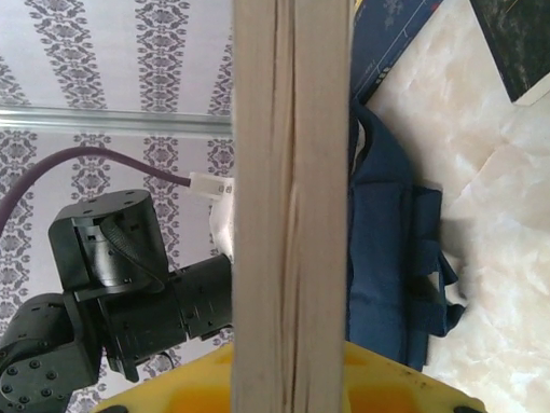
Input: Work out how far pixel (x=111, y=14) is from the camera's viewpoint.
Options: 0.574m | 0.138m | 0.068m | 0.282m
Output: 0.574m
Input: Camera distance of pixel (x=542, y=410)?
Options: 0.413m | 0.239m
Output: 0.239m
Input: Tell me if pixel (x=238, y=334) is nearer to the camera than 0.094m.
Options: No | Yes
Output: Yes
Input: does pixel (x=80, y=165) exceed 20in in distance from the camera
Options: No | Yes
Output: Yes
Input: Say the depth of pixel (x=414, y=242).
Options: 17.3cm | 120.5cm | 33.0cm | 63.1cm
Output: 33.0cm
